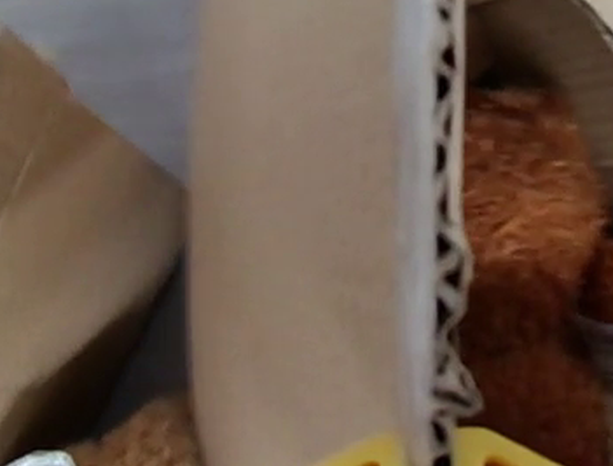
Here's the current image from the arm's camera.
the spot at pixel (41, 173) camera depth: 8 inches
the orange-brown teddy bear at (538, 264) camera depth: 8 inches
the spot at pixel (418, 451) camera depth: 3 inches
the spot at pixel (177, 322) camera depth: 14 inches
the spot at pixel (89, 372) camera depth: 12 inches
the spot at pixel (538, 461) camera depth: 3 inches
